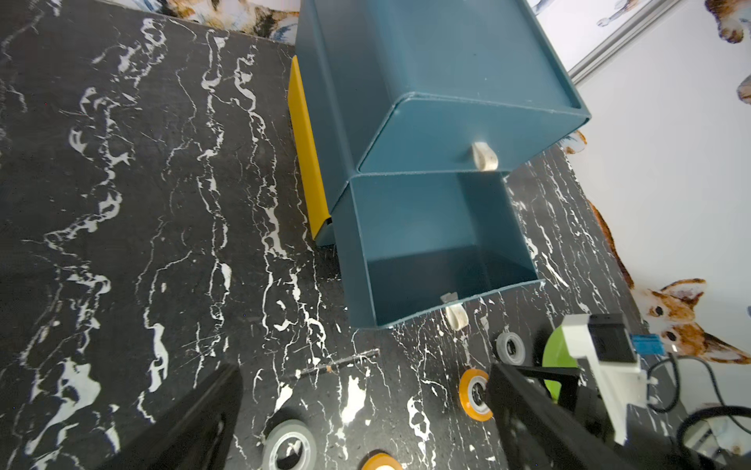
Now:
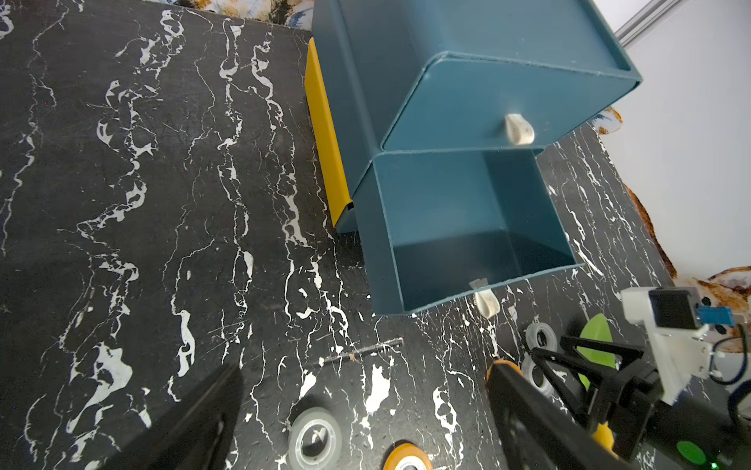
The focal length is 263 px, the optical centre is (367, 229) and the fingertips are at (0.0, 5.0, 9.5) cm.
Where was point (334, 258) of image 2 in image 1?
[313, 270]
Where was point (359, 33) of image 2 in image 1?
[338, 59]
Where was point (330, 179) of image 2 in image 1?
[311, 192]
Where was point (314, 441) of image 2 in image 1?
[289, 455]
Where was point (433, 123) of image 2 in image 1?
[405, 149]
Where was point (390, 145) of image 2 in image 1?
[366, 168]
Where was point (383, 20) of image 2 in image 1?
[360, 53]
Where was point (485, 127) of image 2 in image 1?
[454, 153]
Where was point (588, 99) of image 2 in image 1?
[544, 132]
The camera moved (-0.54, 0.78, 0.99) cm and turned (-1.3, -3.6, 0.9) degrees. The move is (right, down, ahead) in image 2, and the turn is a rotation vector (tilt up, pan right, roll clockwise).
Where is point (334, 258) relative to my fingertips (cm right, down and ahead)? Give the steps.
Match in image 1: (313, 270)
Lens distortion: small
With the camera's turn undone = (313, 270) rotated by (1.3, 3.6, -0.9) degrees = (331, 264)
Disparity in y = 264 - 258 = 6 px, too small to triangulate
Depth ≈ 30.5 cm
Right of the camera ≈ -3.9 cm
Down from the camera ≈ 3.1 cm
Offset = (right, down, depth) - fingertips = (-3.9, 3.1, 30.5) - (0.0, 5.0, 9.5) = (-3.9, -1.9, 21.0) cm
Between the fingers? no
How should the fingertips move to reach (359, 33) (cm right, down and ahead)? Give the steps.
Match in image 1: (338, 59)
Lens distortion: small, but non-square pixels can throw off triangulation
Depth ≈ 18.9 cm
Right of the camera ≈ -0.5 cm
Down from the camera ≈ -13.2 cm
Offset = (right, down, depth) - fingertips = (-0.5, -13.2, 18.9) - (0.0, 5.0, 9.5) = (-0.5, -18.2, 9.4) cm
Between the fingers? no
